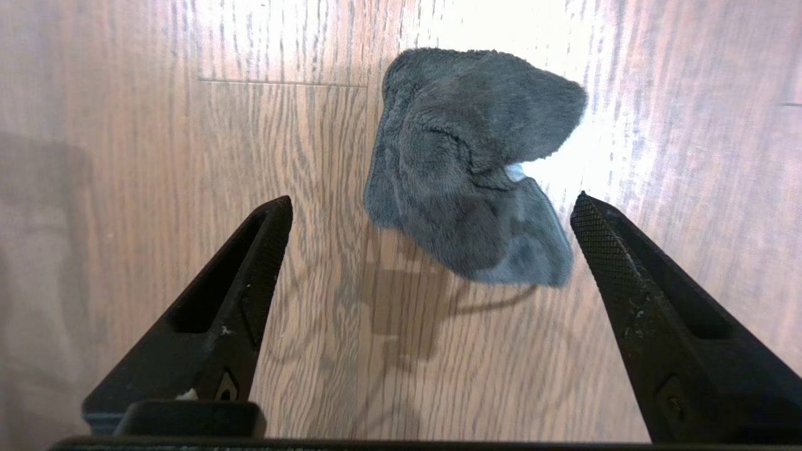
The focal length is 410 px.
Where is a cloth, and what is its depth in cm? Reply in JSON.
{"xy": [463, 156], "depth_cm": 22.2}
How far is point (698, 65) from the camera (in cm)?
24.8
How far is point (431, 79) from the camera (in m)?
0.255
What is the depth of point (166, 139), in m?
0.309
